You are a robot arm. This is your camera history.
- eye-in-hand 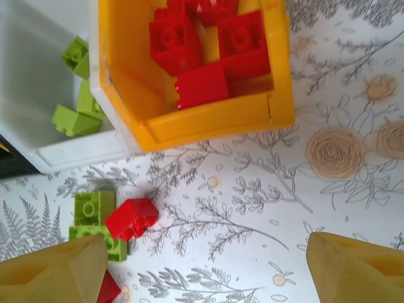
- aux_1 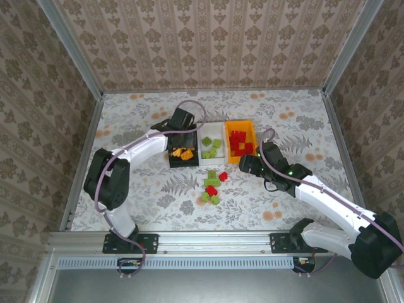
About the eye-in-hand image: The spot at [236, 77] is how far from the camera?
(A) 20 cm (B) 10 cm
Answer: (A) 20 cm
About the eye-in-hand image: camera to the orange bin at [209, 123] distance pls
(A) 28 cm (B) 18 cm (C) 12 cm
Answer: (B) 18 cm
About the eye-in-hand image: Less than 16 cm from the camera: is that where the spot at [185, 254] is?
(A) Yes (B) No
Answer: (B) No
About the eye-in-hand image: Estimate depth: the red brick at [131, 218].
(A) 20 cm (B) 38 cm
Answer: (A) 20 cm
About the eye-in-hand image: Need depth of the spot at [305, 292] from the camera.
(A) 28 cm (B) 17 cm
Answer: (B) 17 cm
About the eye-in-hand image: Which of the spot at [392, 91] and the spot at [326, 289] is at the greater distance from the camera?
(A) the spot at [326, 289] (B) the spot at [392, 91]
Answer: (B) the spot at [392, 91]
